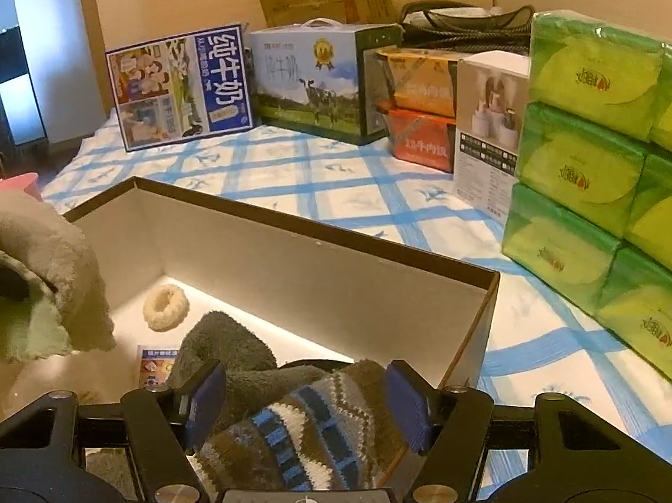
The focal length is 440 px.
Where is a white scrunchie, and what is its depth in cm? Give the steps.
Position in the image: (166, 307)
Endpoints: (143, 318), (186, 296)
Size in pixels = √((186 − 143)² + (318 − 296)²) = 48 px
Physical size ≈ 4.6 cm
Distance = focal length × physical size / size in pixels = 440 × 4.6 / 48 = 42.2 cm
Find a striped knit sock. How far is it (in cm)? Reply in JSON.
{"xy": [306, 428], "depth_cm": 22.6}
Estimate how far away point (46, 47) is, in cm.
235.4
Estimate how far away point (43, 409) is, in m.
0.083
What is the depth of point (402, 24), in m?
1.221
